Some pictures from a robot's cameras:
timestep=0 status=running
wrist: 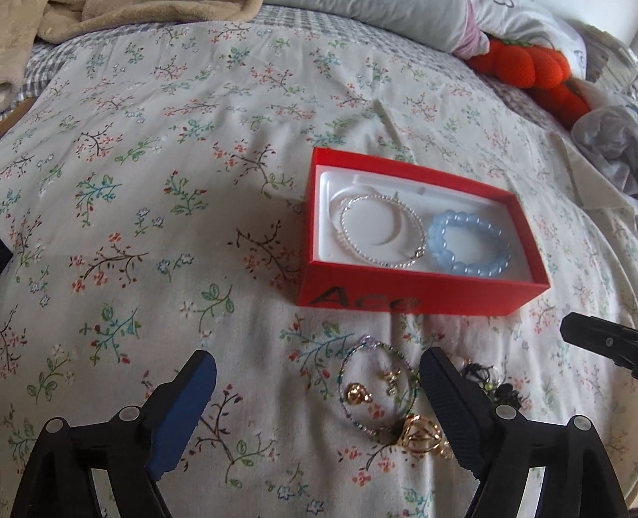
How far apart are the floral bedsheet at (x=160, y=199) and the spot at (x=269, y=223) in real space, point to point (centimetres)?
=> approx. 9.1cm
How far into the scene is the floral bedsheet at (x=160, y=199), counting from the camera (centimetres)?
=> approx. 20.0cm
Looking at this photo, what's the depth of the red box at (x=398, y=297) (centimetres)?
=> approx. 17.9cm
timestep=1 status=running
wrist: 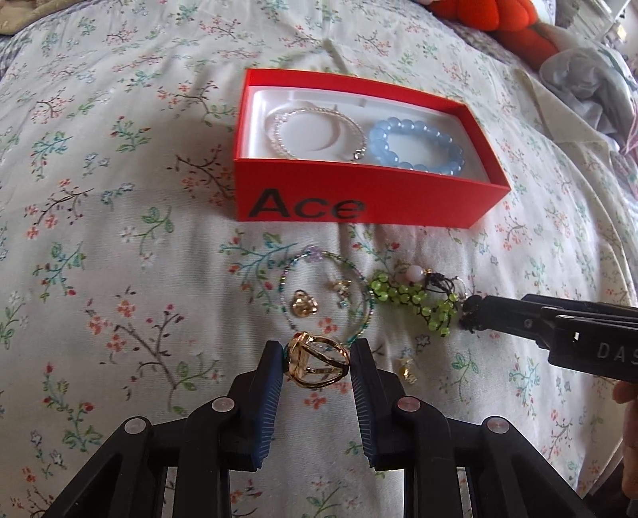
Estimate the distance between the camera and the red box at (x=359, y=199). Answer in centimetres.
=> approx. 17.2cm
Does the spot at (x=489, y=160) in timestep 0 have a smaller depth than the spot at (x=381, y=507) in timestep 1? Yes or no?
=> no
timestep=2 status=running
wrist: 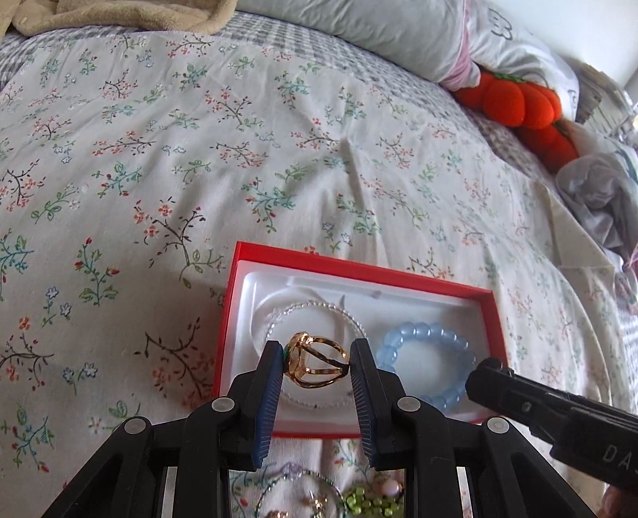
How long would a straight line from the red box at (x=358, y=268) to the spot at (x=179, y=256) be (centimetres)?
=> approx. 11.9cm
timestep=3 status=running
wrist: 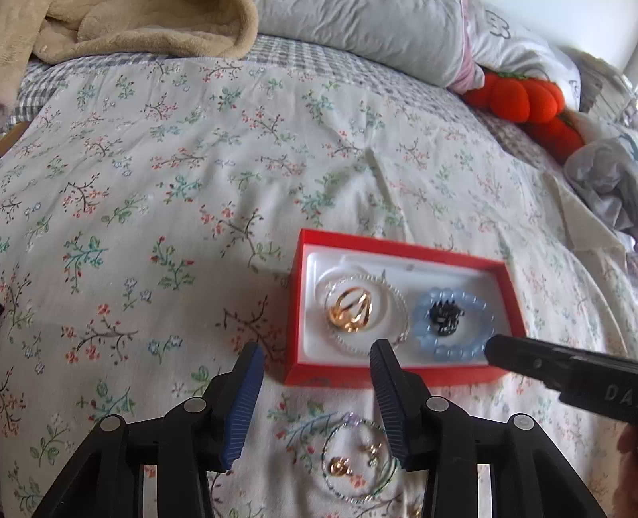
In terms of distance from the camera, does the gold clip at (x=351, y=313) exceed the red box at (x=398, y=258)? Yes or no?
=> no
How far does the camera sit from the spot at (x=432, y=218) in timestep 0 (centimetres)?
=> approx. 20.2cm
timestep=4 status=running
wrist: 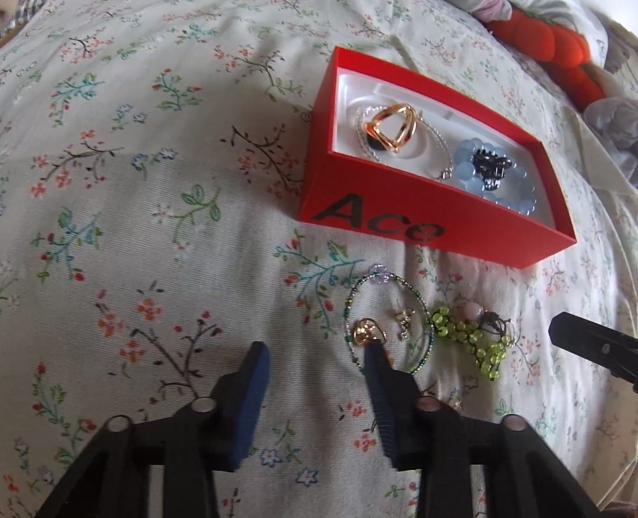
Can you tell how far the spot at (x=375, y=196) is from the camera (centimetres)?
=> approx. 13.0cm
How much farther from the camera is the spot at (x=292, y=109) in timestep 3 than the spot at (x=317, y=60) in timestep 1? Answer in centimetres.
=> 9.6cm
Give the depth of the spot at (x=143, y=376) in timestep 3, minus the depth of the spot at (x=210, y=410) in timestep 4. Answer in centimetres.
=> 8.4cm
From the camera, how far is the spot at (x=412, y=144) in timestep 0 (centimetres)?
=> approx. 30.3cm
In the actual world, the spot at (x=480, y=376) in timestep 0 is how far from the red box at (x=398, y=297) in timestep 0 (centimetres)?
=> approx. 9.1cm
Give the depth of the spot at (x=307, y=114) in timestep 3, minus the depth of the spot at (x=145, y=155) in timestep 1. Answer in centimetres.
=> 20.0cm
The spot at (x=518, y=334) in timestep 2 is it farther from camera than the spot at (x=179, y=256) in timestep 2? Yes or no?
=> yes
